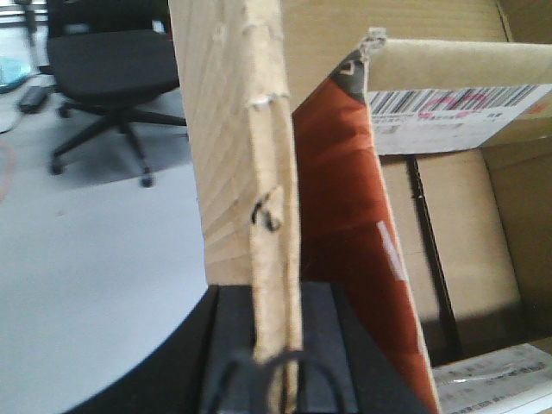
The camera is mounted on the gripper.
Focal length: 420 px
What distance is the red-orange flat pack near 346,215 from the camera at? 7 inches
Is the barcode label near 456,111 further back in the scene than the cardboard carton near 233,130? Reply YES or NO. YES
how far is the point at 260,235 from the red-orange flat pack near 346,215 in real life 4 inches
Which of the point at 486,64 and the point at 327,388 is at the front, depth-wise? The point at 327,388
In this picture, how far from the camera is the point at 274,125? 4 inches
